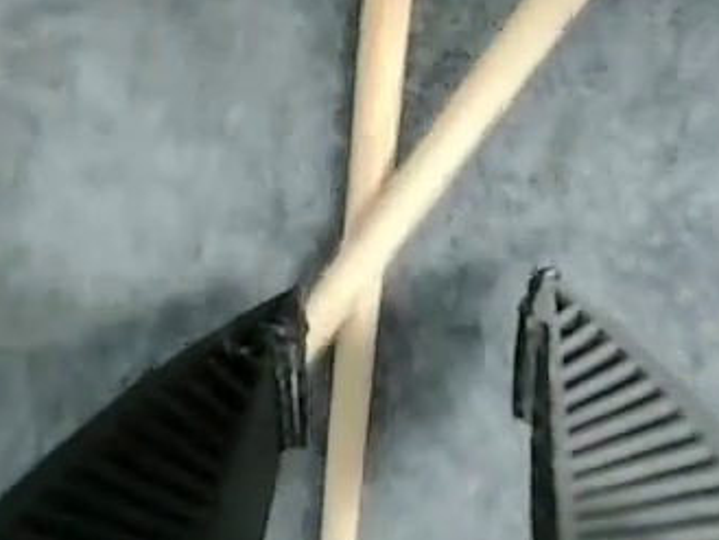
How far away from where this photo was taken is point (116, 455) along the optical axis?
101 mm

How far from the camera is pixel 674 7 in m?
0.12

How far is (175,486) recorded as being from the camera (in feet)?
0.32

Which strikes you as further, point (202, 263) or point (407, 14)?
point (202, 263)

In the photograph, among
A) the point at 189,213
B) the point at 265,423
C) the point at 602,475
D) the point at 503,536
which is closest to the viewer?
the point at 602,475

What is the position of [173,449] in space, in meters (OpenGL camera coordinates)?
(-0.019, -0.018, -0.103)

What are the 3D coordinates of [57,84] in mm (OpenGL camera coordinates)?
(-39, 24, -127)

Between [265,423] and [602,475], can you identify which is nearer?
[602,475]

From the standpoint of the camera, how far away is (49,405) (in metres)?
0.16

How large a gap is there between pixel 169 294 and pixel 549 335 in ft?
0.19

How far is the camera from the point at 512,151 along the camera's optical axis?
13.2 cm

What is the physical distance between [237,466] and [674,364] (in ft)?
0.25

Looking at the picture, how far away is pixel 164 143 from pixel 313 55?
0.077ft

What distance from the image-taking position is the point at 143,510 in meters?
0.10

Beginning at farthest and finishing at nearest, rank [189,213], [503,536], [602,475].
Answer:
[503,536]
[189,213]
[602,475]

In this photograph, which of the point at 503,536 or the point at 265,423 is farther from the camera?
the point at 503,536

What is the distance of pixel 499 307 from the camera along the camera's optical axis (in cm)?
14.6

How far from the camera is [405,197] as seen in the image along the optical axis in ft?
0.44

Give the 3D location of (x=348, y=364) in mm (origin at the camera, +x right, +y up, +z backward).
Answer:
(-2, -14, -148)

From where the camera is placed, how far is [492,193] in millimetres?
135

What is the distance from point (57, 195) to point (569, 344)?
7.2 cm

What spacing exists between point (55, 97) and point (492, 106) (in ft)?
0.19

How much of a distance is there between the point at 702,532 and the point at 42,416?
106 millimetres
